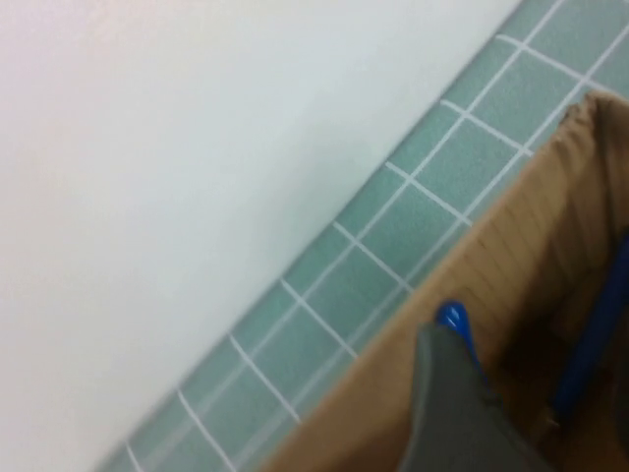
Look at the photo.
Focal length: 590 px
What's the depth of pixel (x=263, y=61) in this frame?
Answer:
281 mm
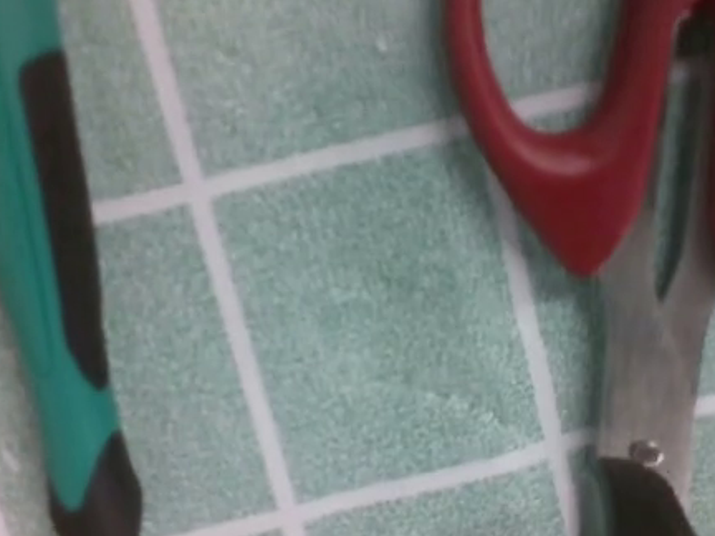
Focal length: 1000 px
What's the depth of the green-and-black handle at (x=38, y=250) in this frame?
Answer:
141 mm
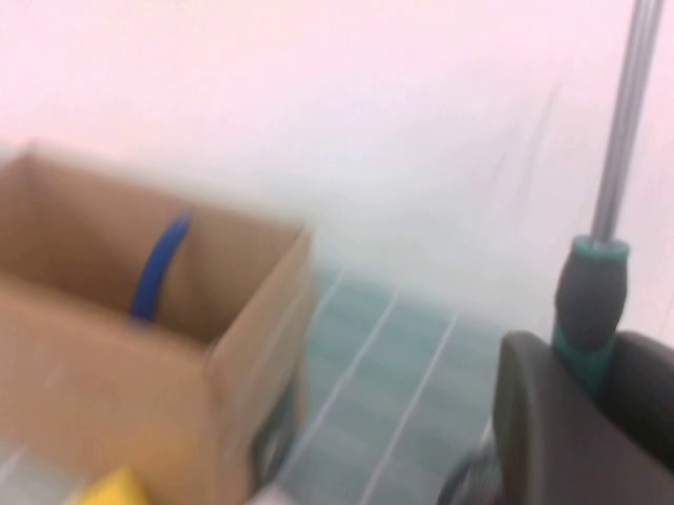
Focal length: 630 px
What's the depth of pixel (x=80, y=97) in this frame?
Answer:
614 mm
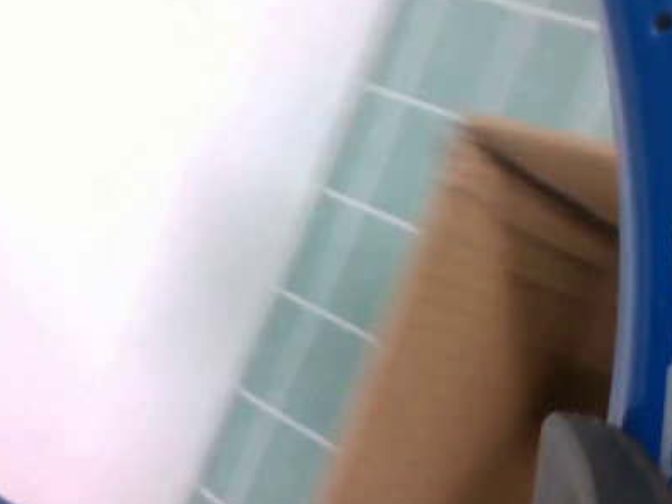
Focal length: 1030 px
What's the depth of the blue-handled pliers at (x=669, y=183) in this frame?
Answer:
104 mm
